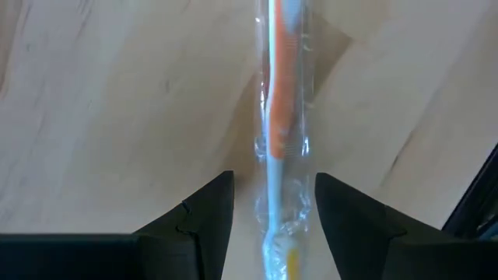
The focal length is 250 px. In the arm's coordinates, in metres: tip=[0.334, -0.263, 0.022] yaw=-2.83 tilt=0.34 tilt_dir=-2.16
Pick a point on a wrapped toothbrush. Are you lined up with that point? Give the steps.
Wrapped toothbrush: pixel (280, 117)
Spot straight below the gripper: (266, 179)
Error right in the picture ≈ 0.005 m
Error up in the picture ≈ 0.029 m
Picture right, in the arm's axes = (cos(yaw), sin(yaw)) = (cos(-2.83), sin(-2.83)) = (-0.952, -0.307)
Picture up, in the arm's axes = (-sin(yaw), cos(yaw)) = (0.307, -0.952)
Move = error right × picture right + error up × picture up = 0.005 × (-0.952, -0.307) + 0.029 × (0.307, -0.952) = (0.004, -0.029) m
Target = tip + move = (0.334, -0.263) + (0.004, -0.029) = (0.338, -0.292) m
Distance to move = √(0.004² + (-0.029)²) = 0.029 m
Lined up (within 0.02 m)? 0.029 ≥ 0.02, so no
